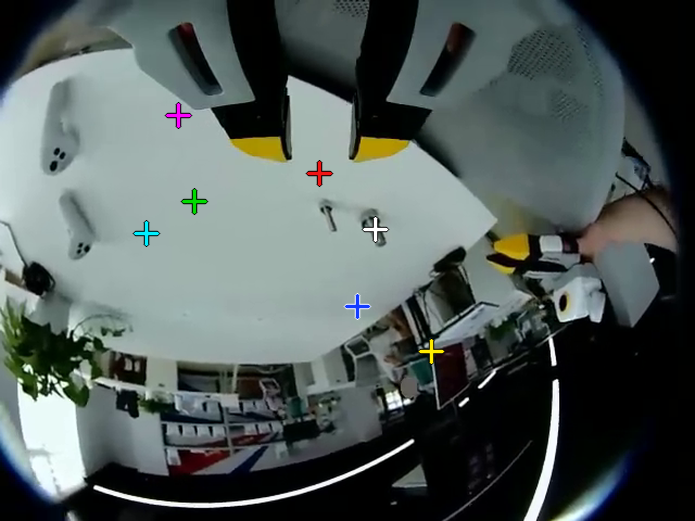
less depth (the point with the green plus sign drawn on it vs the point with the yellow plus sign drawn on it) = point with the green plus sign drawn on it
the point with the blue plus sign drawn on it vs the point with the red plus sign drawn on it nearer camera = point with the red plus sign drawn on it
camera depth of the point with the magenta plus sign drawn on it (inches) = 7
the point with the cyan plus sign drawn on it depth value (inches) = 12
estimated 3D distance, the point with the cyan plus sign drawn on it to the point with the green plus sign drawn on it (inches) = 5
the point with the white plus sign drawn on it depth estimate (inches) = 15
